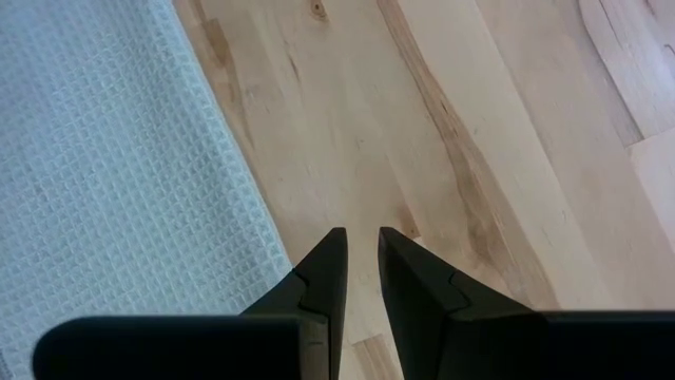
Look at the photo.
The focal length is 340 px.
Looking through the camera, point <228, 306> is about 20.0 cm away.
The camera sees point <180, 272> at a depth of 20.2 cm.
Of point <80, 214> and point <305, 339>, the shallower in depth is point <305, 339>.
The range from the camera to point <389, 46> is 20.7 cm.
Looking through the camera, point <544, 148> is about 20.1 cm away.
